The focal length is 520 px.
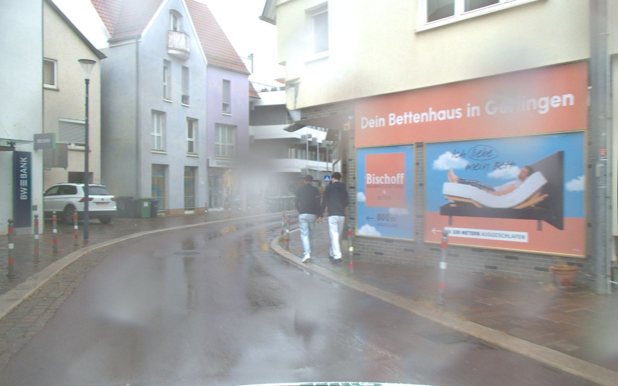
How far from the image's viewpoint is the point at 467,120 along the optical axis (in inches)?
365

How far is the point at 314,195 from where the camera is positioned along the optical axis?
11.4 metres

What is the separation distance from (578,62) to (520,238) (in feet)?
9.12

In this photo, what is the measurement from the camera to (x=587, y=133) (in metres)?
7.85

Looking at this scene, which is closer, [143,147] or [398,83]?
[398,83]

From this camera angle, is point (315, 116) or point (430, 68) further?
point (315, 116)

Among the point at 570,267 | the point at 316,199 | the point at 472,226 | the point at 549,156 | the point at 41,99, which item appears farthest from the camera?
the point at 41,99

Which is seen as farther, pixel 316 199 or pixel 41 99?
pixel 41 99

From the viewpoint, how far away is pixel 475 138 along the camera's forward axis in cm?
921

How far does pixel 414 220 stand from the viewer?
1024 cm

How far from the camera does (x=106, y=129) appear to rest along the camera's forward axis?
2902cm

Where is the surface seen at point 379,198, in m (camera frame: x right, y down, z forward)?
(1.38, 0.17, 10.94)

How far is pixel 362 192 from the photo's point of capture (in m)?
11.2

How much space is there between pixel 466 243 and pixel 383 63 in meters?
3.83

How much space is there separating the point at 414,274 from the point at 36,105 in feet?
42.6

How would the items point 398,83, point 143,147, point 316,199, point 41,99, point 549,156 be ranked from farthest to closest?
1. point 143,147
2. point 41,99
3. point 316,199
4. point 398,83
5. point 549,156

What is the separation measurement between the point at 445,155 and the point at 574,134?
2301 millimetres

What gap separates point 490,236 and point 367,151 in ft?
10.6

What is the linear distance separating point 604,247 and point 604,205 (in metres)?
0.55

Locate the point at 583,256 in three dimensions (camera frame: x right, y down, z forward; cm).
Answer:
(409, 96, 788)

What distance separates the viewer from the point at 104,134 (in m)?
29.2

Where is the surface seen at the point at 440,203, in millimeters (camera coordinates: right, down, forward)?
(2380, 241, 9768)

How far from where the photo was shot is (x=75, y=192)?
70.2 feet
